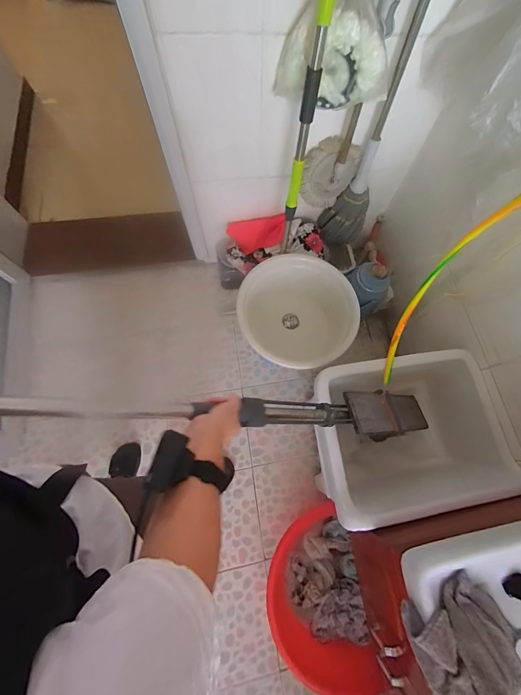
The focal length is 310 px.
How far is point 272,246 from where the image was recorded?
1254mm

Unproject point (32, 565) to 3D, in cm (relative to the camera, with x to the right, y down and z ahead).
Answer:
(-18.2, 17.3, 28.4)

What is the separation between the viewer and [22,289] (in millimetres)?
1471

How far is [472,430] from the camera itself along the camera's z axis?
983 mm

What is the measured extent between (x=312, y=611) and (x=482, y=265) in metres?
1.279

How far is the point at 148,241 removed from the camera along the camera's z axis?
1640 millimetres

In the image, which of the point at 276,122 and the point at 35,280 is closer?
the point at 276,122

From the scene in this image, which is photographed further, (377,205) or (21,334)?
(21,334)

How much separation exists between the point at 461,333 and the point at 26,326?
69.03 inches

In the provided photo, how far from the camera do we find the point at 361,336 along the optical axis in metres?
1.519

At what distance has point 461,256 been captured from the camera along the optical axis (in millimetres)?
882

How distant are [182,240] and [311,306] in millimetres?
840

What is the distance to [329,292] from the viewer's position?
44.58 inches

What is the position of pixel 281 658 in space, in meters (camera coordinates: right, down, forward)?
(0.081, 1.065, 1.173)

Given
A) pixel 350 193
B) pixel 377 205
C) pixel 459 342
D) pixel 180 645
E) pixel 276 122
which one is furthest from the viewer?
pixel 377 205

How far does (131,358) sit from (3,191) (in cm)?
98.5

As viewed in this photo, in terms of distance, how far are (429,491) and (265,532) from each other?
27.19 inches

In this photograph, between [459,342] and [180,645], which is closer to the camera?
[180,645]

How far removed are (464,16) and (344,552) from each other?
161.9cm

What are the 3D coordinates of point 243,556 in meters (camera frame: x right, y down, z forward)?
(-0.056, 0.776, 1.256)

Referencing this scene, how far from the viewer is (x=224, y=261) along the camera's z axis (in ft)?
4.408

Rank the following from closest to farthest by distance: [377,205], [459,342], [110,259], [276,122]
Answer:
[276,122] < [459,342] < [377,205] < [110,259]

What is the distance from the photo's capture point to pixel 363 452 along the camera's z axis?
1.151 meters
